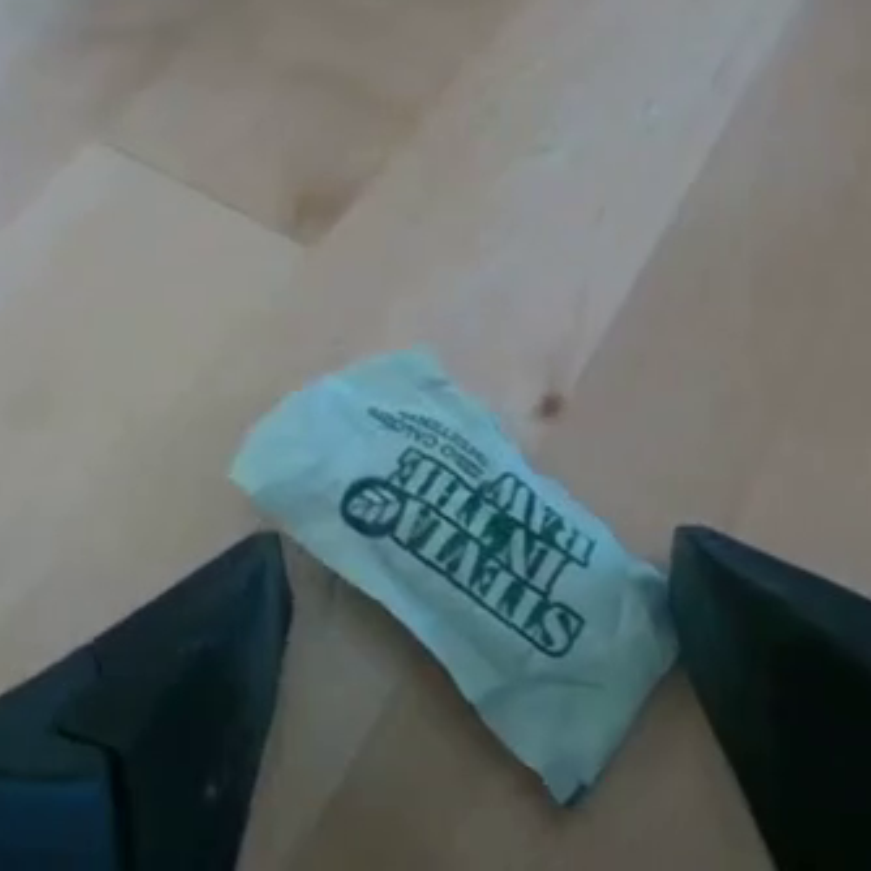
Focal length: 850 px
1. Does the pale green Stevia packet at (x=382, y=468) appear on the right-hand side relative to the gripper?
no
